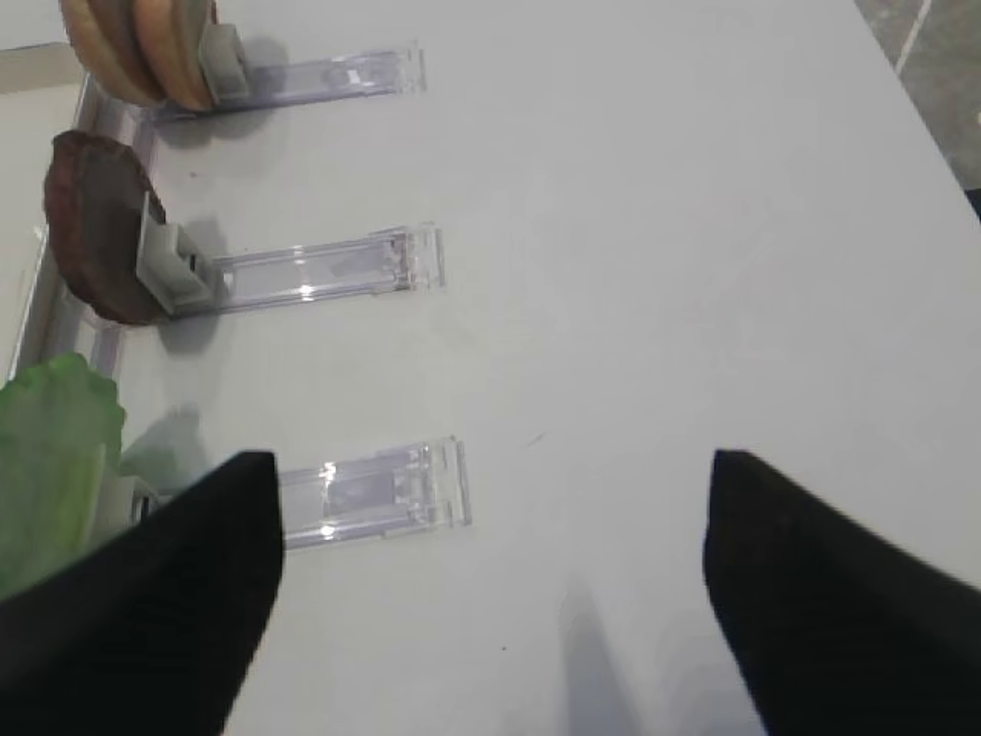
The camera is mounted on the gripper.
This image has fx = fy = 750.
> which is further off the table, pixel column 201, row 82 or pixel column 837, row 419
Pixel column 201, row 82.
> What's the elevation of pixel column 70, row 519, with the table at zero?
5.4 cm.
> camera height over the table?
31.1 cm.
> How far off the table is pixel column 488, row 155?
0.0 cm.
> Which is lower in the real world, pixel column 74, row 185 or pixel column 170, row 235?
Pixel column 170, row 235.
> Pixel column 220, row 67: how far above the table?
2.8 cm.
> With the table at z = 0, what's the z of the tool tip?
19.3 cm.
